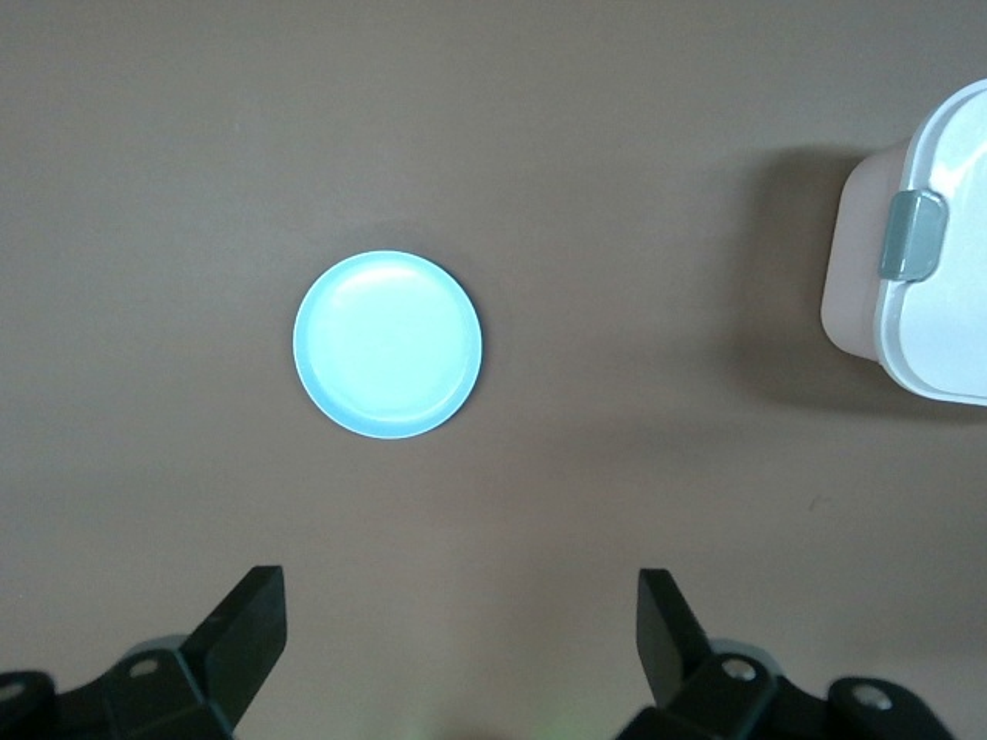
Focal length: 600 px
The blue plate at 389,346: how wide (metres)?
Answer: Roughly 0.186 metres.
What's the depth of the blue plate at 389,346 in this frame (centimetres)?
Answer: Its depth is about 60.1 centimetres.
